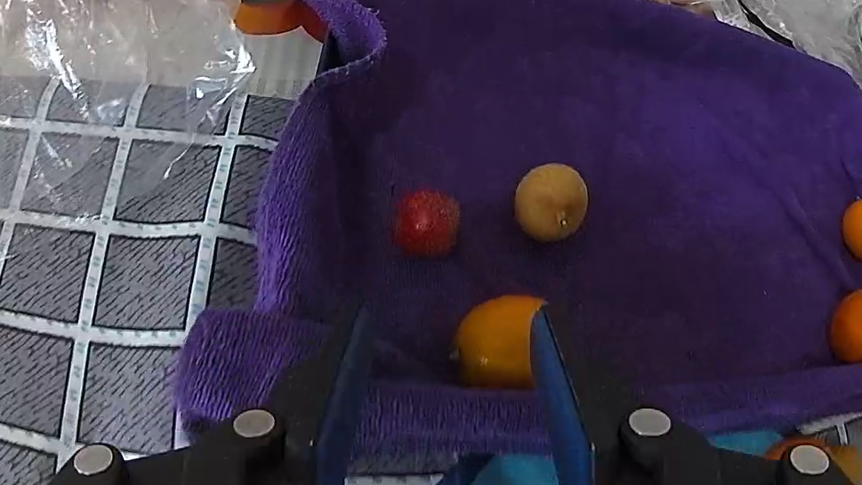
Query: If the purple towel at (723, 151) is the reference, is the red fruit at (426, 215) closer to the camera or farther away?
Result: closer
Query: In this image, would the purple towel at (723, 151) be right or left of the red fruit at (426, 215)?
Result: right
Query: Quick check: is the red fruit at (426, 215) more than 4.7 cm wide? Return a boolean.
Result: false
